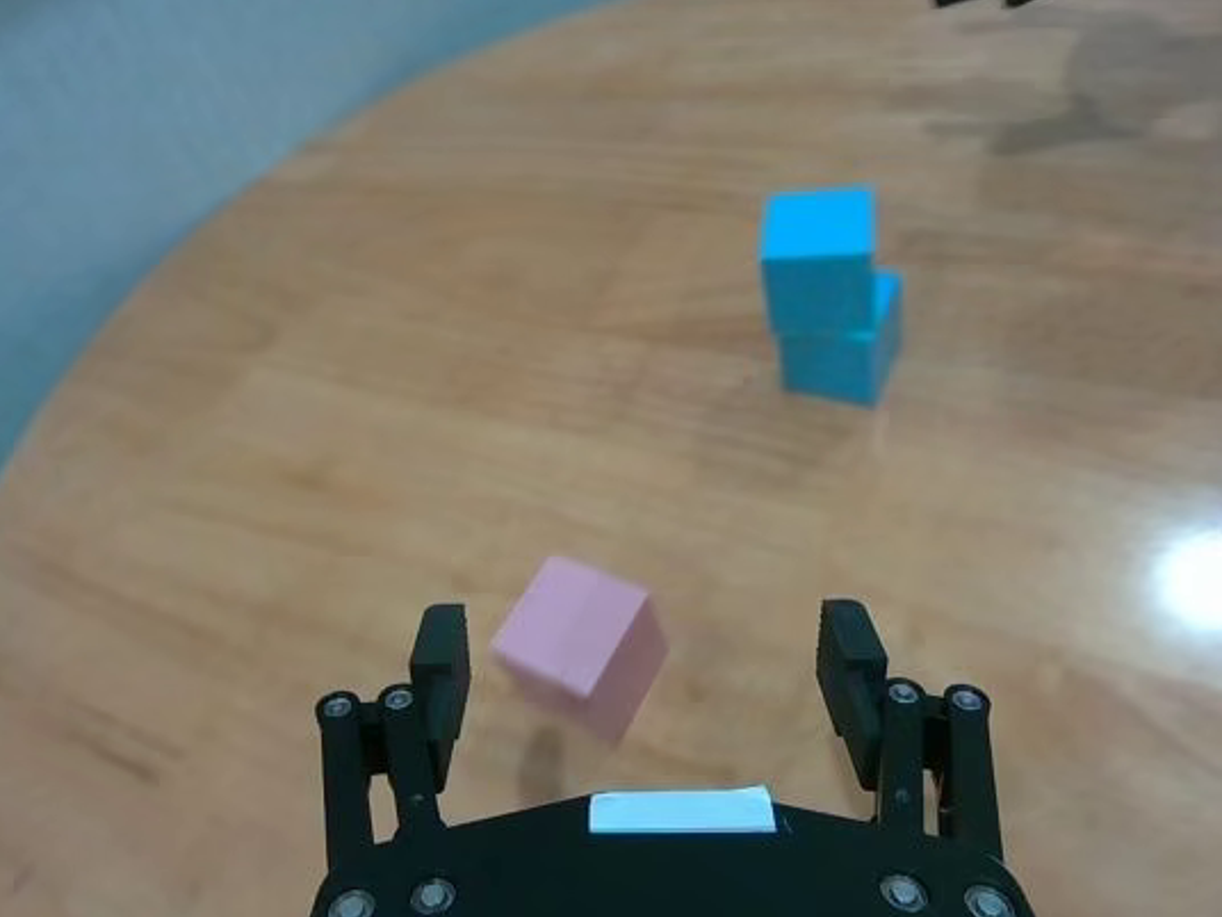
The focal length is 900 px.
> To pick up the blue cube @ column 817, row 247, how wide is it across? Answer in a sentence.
I'd estimate 2.9 cm.
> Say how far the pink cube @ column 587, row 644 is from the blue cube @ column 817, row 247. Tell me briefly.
Best guess: 12.2 cm.
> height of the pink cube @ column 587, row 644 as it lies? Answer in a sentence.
It stands 3.1 cm high.
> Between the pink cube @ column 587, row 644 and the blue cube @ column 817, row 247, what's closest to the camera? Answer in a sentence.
The pink cube is nearer the lens.
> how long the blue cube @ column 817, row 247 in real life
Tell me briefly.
Around 4.1 cm, longest side.
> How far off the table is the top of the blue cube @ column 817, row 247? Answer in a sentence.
It reaches 6.0 cm.
